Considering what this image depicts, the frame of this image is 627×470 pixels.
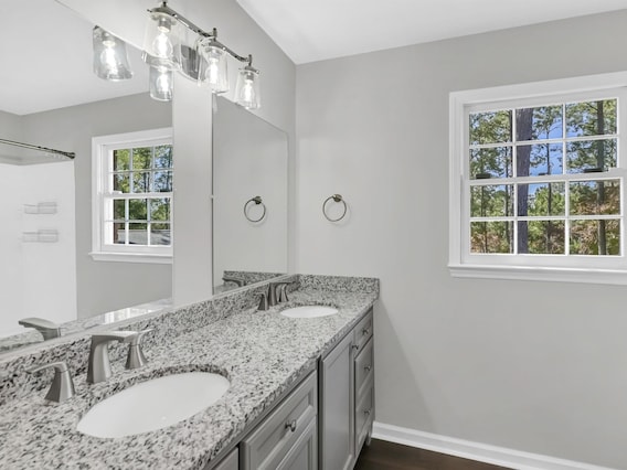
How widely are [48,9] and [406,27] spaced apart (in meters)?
1.74

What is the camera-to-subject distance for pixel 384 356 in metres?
2.30

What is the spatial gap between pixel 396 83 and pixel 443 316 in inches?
58.7

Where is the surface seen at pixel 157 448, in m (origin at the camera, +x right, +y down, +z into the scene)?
(-0.32, 0.44, 0.73)

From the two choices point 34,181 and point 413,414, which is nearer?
point 34,181

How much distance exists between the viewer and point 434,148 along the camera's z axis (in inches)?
85.0

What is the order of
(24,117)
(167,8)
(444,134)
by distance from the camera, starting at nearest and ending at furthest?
(24,117), (167,8), (444,134)

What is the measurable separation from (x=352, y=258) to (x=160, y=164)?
136 cm

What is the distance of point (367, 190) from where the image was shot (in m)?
2.32

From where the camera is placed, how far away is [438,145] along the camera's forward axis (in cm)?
215

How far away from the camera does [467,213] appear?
2.17 m

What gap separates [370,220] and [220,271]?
1.03 m

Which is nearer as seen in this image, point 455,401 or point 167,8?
point 167,8

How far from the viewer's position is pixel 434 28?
2048 mm

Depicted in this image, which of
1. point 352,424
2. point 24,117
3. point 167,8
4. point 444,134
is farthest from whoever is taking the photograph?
point 444,134

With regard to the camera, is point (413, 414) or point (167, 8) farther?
point (413, 414)

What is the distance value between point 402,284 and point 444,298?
26 cm

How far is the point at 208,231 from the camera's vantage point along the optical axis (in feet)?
5.57

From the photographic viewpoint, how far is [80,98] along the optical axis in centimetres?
115

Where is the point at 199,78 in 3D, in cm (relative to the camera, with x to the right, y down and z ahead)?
(-47, -65, 148)

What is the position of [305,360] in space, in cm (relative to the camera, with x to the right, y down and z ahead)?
(-3, 44, 123)

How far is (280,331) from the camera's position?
157cm

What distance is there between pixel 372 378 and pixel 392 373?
14cm
